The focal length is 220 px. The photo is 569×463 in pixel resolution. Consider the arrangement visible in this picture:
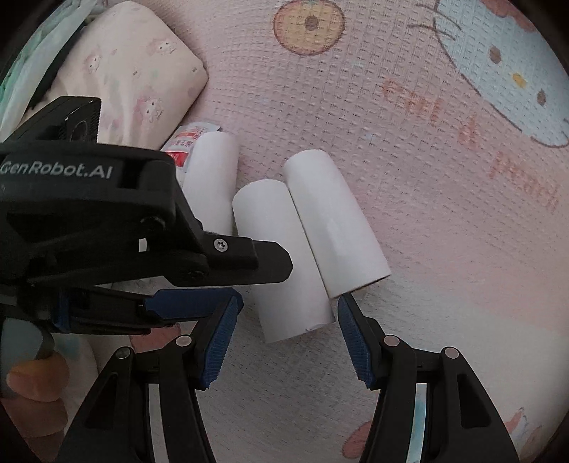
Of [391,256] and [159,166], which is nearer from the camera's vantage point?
[159,166]

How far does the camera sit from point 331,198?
14.8 cm

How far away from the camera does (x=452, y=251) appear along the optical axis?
16.7cm

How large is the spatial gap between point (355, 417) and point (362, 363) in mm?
106

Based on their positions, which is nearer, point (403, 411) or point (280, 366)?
point (403, 411)

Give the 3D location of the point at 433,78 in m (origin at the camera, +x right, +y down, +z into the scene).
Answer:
(0.122, -0.132, 0.113)

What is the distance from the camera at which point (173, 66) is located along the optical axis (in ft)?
0.609

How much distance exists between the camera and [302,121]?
191 millimetres

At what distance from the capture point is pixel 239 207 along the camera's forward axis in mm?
157

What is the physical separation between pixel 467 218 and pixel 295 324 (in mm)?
186

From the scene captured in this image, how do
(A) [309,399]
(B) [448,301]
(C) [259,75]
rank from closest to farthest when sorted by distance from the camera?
(A) [309,399] < (B) [448,301] < (C) [259,75]

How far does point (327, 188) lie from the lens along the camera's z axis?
15.1 cm

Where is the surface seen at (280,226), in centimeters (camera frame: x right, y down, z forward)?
(-0.3, -0.8, 14.5)

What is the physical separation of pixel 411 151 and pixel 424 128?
0.082ft

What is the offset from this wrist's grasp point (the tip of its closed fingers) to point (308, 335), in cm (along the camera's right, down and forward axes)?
(1.7, 3.6, 2.8)

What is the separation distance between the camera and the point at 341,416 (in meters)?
0.126

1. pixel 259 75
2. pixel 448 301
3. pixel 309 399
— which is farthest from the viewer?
pixel 259 75

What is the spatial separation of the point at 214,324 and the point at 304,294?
57 mm

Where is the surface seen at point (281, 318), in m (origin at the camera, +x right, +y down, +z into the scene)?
(-0.002, 0.046, 0.123)

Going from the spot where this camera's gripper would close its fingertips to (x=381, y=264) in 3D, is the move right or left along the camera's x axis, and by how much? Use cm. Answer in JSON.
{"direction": "right", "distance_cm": 6.1}

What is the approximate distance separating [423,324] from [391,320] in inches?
1.27

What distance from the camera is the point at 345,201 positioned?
148mm

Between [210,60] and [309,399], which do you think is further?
[210,60]

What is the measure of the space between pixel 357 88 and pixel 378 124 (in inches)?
1.47

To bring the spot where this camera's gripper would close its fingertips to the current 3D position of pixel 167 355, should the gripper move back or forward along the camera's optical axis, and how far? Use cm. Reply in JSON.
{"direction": "back", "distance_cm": 6.5}

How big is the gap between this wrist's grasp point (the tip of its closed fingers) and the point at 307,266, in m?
0.025

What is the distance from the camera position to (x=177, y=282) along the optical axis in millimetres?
76
